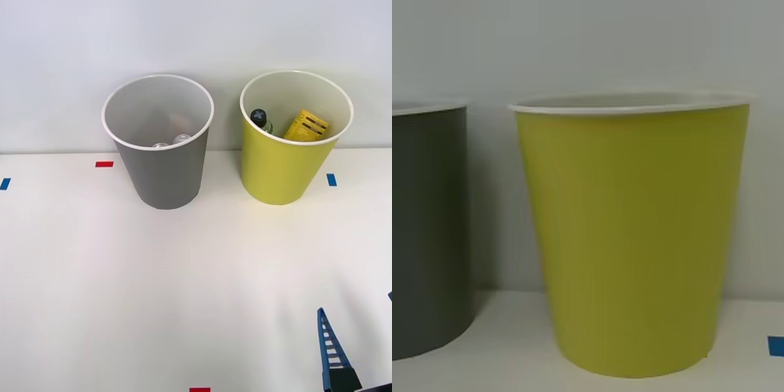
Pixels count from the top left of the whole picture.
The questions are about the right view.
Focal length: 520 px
1. Could you tell me how long the light green bin at <635, 235> is in the real world? Tell me briefly.
My estimate is 29.0 cm.
2. What depth would a depth sensor at the camera report for the light green bin at <635, 235>? Tell me briefly.
It's about 40.4 cm away.
3. Would you mind estimating how wide the light green bin at <635, 235> is? Tell me briefly.
Just about 16.9 cm.
